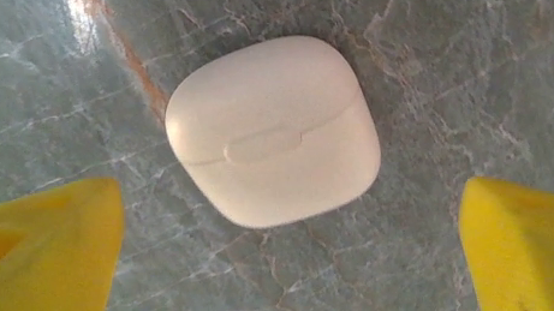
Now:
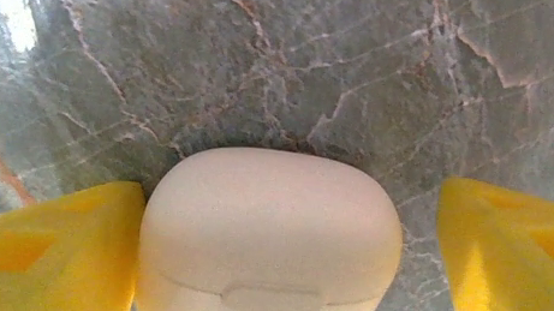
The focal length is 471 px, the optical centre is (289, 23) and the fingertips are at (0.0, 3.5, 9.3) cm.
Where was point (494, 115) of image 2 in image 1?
[512, 16]
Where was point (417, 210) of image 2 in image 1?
[452, 103]
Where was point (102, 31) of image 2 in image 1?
out of view
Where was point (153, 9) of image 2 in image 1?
out of view
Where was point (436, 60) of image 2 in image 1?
out of view
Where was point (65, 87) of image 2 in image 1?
out of view
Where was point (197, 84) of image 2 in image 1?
out of view
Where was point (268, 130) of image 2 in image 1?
[334, 26]
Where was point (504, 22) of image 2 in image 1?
out of view
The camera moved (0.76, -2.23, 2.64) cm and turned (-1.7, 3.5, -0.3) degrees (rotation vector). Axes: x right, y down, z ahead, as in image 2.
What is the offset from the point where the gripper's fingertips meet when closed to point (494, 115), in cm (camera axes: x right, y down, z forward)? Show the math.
In image 1: (512, 16)
Lens distortion: small
Corrected for the turn = (512, 16) rotated by (1.7, -3.5, 0.3) degrees = (478, 3)
Shift in y = 3 − 115 = -112 px
Pixels from centre = 3 − 23 = -20 px
Depth = (focal length × move down − pixels from centre × move ahead) ÷ shift = (471 × (-2.23) − (-20) × 2.64) ÷ (-112) = (-1050.33 − (-52.8)) ÷ (-112) = -997.53 ÷ (-112) = 8.9 cm
Right of the camera = (x − centre x) × depth ÷ focal length = (494 − 289) × 8.9 ÷ 471 = 3.9 cm
Down from the camera = (y − centre y) × depth ÷ focal length = (115 − 23) × 8.9 ÷ 471 = 1.7 cm
From the fingertips = (right, down, depth) − fingertips = (3.9, 1.7, 8.9) − (0.0, 3.5, 9.3) = (3.9, -1.8, -0.4) cm
Is that point where the fingertips would close? maybe
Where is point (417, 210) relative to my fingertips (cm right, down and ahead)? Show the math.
In image 1: (452, 103)
Lens distortion: small
Corrected for the turn = (452, 103) rotated by (1.7, -3.5, 0.3) degrees = (419, 88)
Shift in y = 88 − 210 = -122 px
Pixels from centre = 88 − 23 = 65 px
Depth = (focal length × move down − pixels from centre × move ahead) ÷ shift = (471 × (-2.23) − 65 × 2.64) ÷ (-122) = (-1050.33 − 171.6) ÷ (-122) = -1221.93 ÷ (-122) = 10.0 cm
Right of the camera = (x − centre x) × depth ÷ focal length = (417 − 289) × 10.0 ÷ 471 = 2.7 cm
Down from the camera = (y − centre y) × depth ÷ focal length = (210 − 23) × 10.0 ÷ 471 = 4.0 cm
From the fingertips = (right, down, depth) − fingertips = (2.7, 4.0, 10.0) − (0.0, 3.5, 9.3) = (2.7, 0.5, 0.7) cm
Is that point where the fingertips would close? maybe
